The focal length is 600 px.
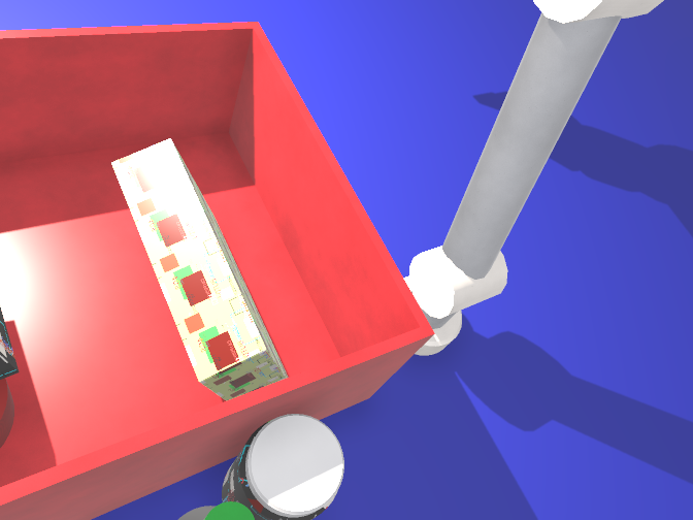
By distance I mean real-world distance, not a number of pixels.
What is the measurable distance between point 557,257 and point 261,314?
460 mm

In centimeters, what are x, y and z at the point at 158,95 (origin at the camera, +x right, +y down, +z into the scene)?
(-21.1, -18.5, 68.8)

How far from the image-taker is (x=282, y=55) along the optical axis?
0.916m

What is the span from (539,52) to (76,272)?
49.2 centimetres

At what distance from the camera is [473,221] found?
0.568 m

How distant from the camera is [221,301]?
1.602ft

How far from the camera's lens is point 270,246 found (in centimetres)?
72.6

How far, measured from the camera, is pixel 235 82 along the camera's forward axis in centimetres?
72.4

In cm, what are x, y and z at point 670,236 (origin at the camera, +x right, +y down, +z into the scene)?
(54.8, -3.9, 99.5)

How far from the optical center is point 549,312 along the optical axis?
817mm

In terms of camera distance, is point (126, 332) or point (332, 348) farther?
point (332, 348)

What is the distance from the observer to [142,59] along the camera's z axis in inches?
25.01

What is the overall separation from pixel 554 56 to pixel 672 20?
50.22 inches

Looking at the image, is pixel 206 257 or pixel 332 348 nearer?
pixel 206 257

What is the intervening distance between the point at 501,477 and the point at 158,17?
30.08 inches

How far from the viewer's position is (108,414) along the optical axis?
0.571 meters
